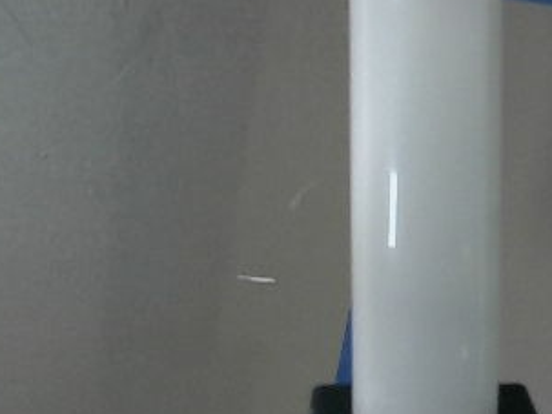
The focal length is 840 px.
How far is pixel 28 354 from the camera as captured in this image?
0.25 metres

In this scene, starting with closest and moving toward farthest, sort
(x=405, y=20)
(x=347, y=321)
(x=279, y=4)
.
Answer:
(x=405, y=20), (x=279, y=4), (x=347, y=321)

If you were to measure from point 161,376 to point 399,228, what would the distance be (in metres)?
0.13

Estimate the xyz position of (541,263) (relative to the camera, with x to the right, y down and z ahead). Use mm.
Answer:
(67, 14, 209)

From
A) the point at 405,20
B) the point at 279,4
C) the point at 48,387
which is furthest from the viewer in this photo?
the point at 48,387

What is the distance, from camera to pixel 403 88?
0.13m

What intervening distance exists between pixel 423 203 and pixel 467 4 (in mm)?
32

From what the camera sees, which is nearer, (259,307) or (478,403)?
(478,403)

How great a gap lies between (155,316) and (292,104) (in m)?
0.07

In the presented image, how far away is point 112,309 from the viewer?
23.5cm

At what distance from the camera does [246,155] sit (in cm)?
20.5

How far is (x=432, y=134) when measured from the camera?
12.9cm

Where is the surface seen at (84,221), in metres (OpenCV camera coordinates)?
(-0.048, 0.003, 0.221)

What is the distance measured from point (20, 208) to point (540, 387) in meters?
0.14

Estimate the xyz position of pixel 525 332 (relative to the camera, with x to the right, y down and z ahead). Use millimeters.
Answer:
(66, 33, 220)

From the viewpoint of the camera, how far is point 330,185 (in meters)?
0.20

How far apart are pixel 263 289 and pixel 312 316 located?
0.01 meters

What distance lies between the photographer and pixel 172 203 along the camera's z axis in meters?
0.21

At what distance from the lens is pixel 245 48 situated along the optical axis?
19.0 centimetres

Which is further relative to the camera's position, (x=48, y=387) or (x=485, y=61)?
(x=48, y=387)

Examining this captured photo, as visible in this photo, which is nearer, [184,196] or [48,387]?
[184,196]

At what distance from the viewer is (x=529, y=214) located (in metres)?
0.20

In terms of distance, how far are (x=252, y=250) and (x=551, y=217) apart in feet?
0.25
